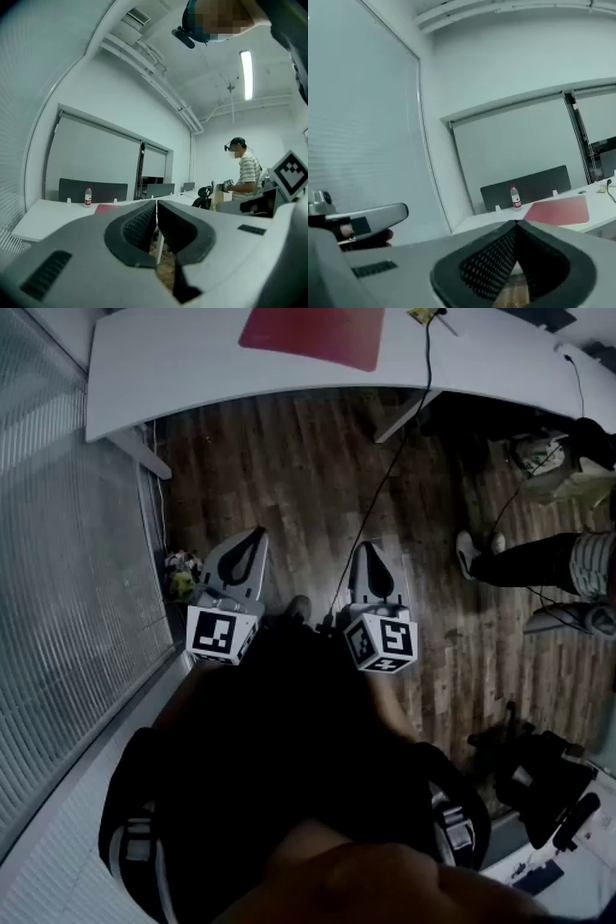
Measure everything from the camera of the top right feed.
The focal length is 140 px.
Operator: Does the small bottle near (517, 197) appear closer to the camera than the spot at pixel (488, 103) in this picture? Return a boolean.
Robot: True
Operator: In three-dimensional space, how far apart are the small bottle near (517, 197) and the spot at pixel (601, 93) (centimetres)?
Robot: The distance is about 158.6 centimetres.
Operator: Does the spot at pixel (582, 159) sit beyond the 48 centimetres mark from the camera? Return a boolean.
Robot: True
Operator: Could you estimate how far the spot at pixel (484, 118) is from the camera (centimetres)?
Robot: Approximately 143.6 centimetres.
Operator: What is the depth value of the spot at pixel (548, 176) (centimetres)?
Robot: About 97.7 centimetres.
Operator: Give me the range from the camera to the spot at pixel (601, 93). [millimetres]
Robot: Estimated at 926 millimetres.
